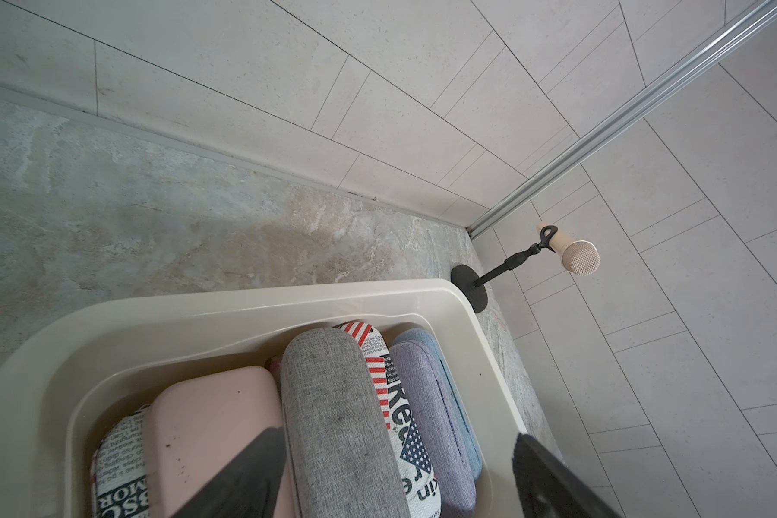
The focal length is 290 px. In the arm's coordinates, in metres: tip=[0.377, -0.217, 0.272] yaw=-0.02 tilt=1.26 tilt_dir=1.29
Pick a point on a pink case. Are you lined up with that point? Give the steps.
Pink case: pixel (205, 418)
Going straight down, the gripper lands at: (216, 496)
Offset right in the image: about -0.044 m
Offset up in the image: about 0.024 m
Image right, in the arm's axes = (cos(yaw), sin(yaw)) = (cos(-0.02), sin(-0.02)) = (1.000, -0.020)
Image up, in the arm's axes = (-sin(yaw), cos(yaw)) = (0.020, 1.000)
Move = offset right * image right + offset up * image up = -0.044 * (1.000, -0.020) + 0.024 * (0.020, 1.000) = (-0.044, 0.025) m
Target = tip + move = (0.377, -0.217) + (-0.044, 0.025) = (0.333, -0.192) m
Distance to move = sqrt((-0.044)^2 + 0.025^2) = 0.051 m
Lined up (within 0.02 m)? 0.051 >= 0.02, so no
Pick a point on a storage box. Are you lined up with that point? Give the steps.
Storage box: pixel (96, 365)
Going straight down, the gripper lands at: (216, 496)
Offset right in the image: about -0.097 m
Offset up in the image: about 0.032 m
Image right, in the arm's axes = (cos(yaw), sin(yaw)) = (cos(-0.02), sin(-0.02)) = (1.000, -0.020)
Image up, in the arm's axes = (-sin(yaw), cos(yaw)) = (0.020, 1.000)
Move = offset right * image right + offset up * image up = -0.097 * (1.000, -0.020) + 0.032 * (0.020, 1.000) = (-0.096, 0.034) m
Target = tip + move = (0.377, -0.217) + (-0.096, 0.034) = (0.281, -0.183) m
Distance to move = sqrt((-0.096)^2 + 0.034^2) = 0.102 m
Lined up (within 0.02 m)? 0.102 >= 0.02, so no
